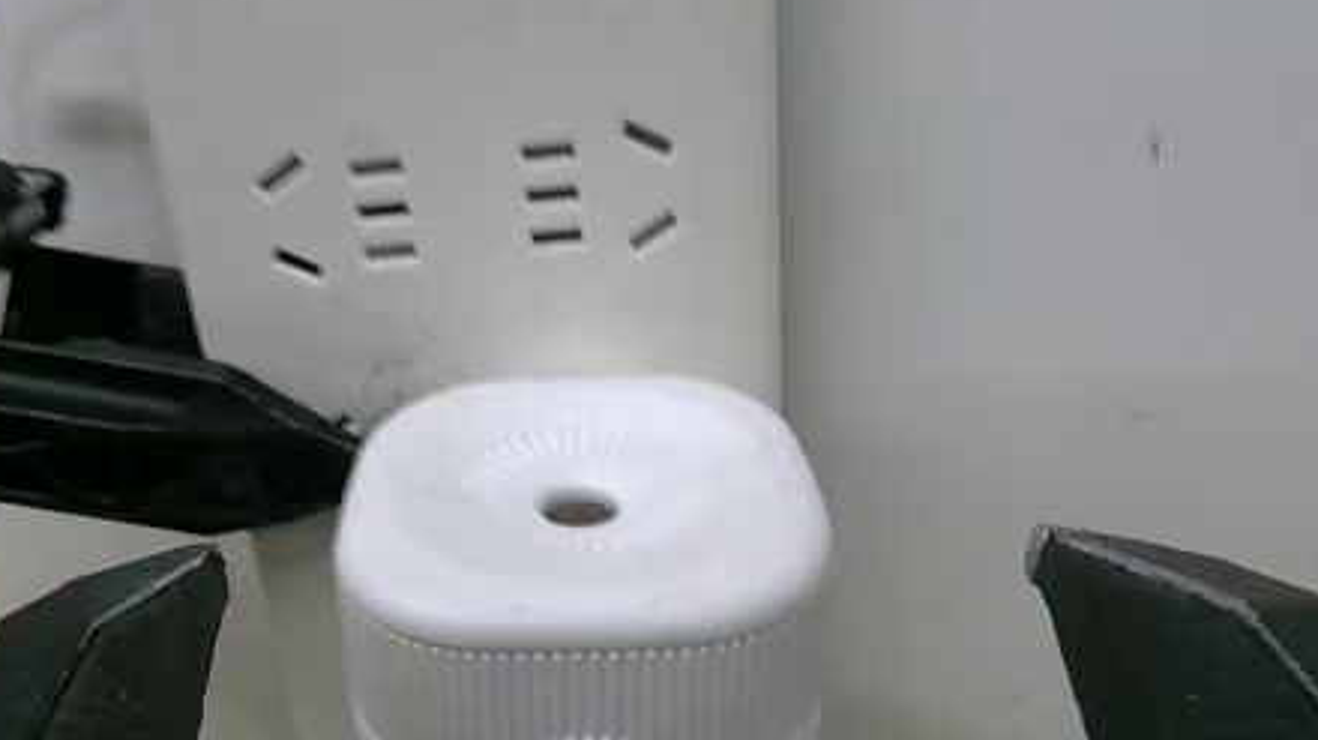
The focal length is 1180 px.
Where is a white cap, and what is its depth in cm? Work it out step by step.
Position in the image: (582, 561)
Endpoints: (345, 638), (816, 638)
Apparent size = 816 − 345 = 471 px
Physical size ≈ 4.5 cm
Distance from the camera = focal length × physical size ÷ apparent size = 1180 × 4.5 ÷ 471 = 11.3 cm
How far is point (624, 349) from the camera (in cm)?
16.0
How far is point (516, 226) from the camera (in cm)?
15.3
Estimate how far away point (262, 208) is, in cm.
15.8
